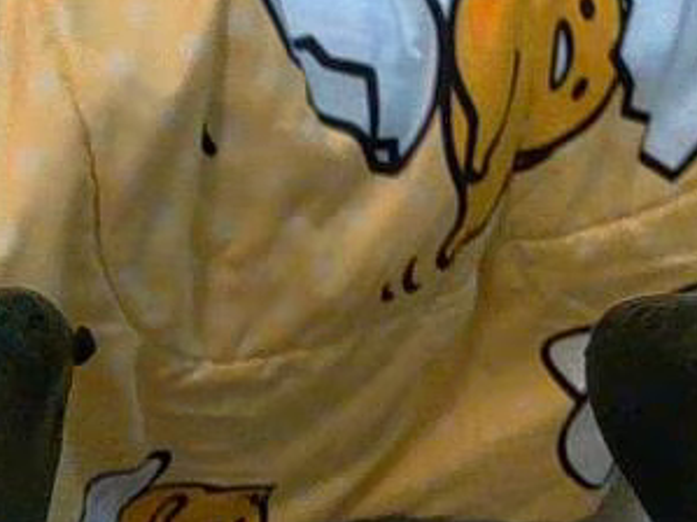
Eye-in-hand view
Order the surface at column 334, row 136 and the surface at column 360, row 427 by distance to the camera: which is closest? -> The surface at column 334, row 136.
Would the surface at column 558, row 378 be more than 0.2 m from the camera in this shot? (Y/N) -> Y.
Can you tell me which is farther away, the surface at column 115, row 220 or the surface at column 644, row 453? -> The surface at column 115, row 220.
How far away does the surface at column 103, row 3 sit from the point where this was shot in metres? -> 0.340 m.
